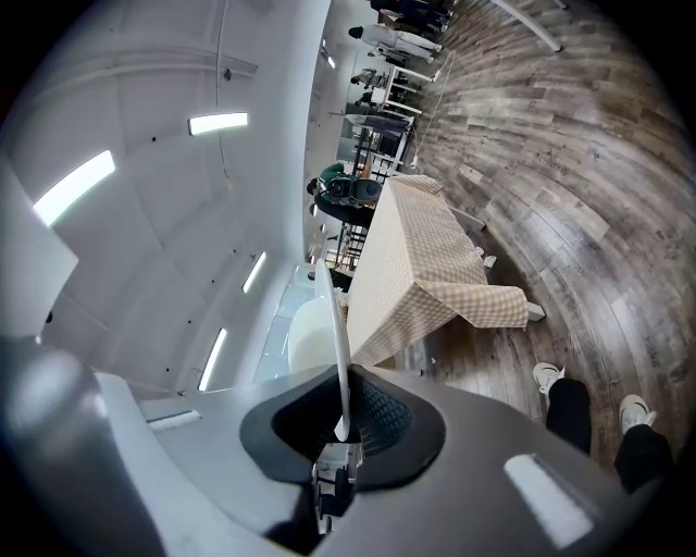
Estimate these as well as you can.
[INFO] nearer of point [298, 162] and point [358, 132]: point [298, 162]
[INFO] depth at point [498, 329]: 27.2 inches
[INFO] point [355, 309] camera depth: 42.9 inches
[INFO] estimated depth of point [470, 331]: 35.3 inches
